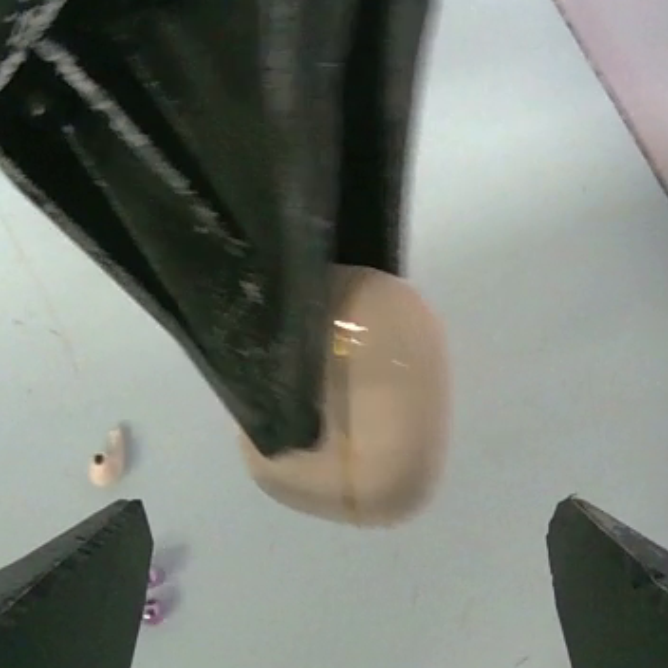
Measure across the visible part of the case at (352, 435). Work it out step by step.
Actual size: about 4.8 cm
Endpoints: (308, 514), (427, 307)
Size in the image = sqrt((427 - 308)^2 + (514 - 307)^2) = 239 px
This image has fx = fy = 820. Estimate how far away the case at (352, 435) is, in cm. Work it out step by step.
Distance = focal length * actual size / size in the image = 820 * 4.8 / 239 = 16.5 cm
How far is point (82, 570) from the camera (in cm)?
11.1
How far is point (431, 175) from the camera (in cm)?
51.2
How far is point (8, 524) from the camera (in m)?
0.40
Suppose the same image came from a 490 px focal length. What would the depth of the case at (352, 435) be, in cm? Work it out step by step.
Distance = focal length * actual size / size in the image = 490 * 4.8 / 239 = 9.8 cm
